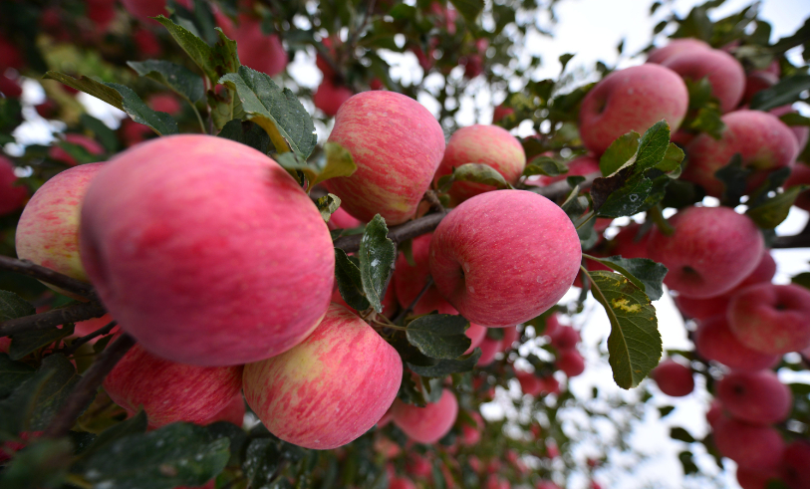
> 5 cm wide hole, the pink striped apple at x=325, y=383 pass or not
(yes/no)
No
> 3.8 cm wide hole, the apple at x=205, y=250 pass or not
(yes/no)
No
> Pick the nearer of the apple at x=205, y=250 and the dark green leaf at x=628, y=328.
The apple
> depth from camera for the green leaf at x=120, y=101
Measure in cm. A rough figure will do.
Roughly 22 cm
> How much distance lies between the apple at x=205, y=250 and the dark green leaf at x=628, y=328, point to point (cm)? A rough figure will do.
Roughly 22 cm
